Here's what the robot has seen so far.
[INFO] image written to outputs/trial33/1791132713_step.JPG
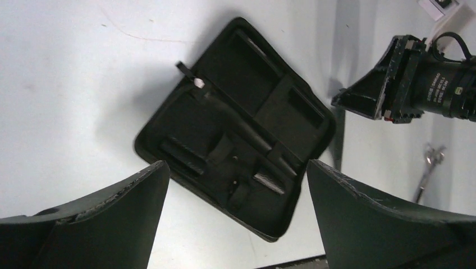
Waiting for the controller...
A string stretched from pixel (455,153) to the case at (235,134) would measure 521 mm.
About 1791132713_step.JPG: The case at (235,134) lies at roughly 307 mm from the camera.
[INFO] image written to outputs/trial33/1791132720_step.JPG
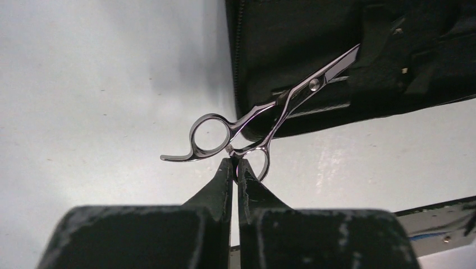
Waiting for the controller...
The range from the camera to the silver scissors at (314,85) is 142 mm.
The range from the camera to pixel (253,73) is 144 mm.
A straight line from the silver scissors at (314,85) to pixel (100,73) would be 123 mm long.
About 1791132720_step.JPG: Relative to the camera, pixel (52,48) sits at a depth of 124 mm.
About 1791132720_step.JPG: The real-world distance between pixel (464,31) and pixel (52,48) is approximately 251 mm.
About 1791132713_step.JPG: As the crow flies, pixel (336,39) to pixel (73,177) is 398 mm.
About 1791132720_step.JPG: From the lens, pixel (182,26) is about 132 mm away.
